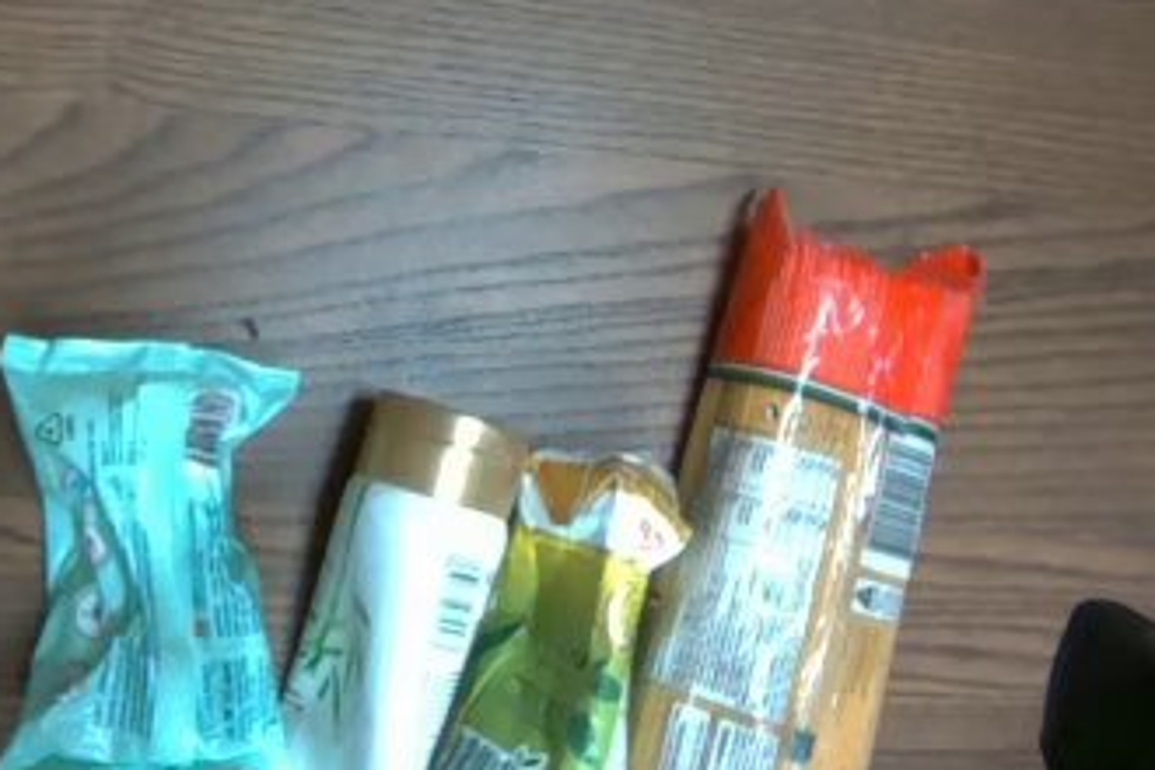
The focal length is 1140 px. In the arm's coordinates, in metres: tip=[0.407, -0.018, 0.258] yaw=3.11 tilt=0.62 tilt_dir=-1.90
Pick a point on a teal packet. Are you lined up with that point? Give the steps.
Teal packet: pixel (120, 400)
Where the gripper would land if lowered straight down: (253, 483)
Error right in the image ≈ -0.039 m
Error up in the image ≈ 0.025 m
Image right, in the arm's axes = (cos(yaw), sin(yaw)) = (cos(3.11), sin(3.11)) = (-1.000, 0.032)
Image up, in the arm's axes = (-sin(yaw), cos(yaw)) = (-0.032, -1.000)
Move = error right × image right + error up × image up = -0.039 × (-1.000, 0.032) + 0.025 × (-0.032, -1.000) = (0.038, -0.026) m
Goal = tip + move = (0.407, -0.018) + (0.038, -0.026) = (0.445, -0.044) m
Distance to move = √(0.038² + (-0.026)²) = 0.046 m
Lined up (within 0.02 m)? 0.046 ≥ 0.02, so no
